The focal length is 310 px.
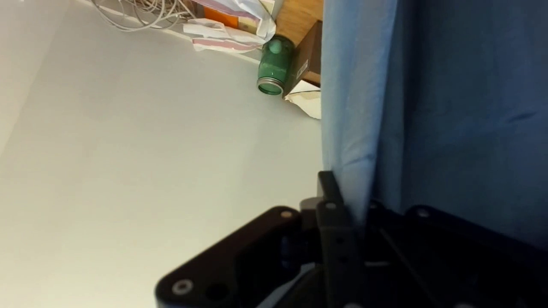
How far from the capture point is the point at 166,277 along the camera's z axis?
8.7 cm

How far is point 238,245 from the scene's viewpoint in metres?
0.102

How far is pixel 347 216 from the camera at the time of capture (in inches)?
4.79

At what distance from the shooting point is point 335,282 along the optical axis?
78 mm

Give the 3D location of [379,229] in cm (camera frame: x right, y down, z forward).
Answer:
(3.5, 2.5, 10.7)

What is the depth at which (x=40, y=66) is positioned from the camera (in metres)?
0.805

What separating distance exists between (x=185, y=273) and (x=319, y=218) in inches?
2.02

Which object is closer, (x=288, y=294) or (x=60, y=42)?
(x=288, y=294)

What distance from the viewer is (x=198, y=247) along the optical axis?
82.2cm

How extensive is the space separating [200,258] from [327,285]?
4.1 cm

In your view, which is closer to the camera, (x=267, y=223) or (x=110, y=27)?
(x=267, y=223)

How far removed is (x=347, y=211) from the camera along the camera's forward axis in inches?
5.09

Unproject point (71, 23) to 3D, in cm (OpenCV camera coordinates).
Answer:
(-55.4, -35.7, 85.1)

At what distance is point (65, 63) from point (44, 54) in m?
0.053

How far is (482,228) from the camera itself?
11.1cm

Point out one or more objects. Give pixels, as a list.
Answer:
- curtain (360, 94)

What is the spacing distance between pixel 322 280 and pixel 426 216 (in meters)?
0.055

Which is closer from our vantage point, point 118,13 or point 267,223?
point 267,223
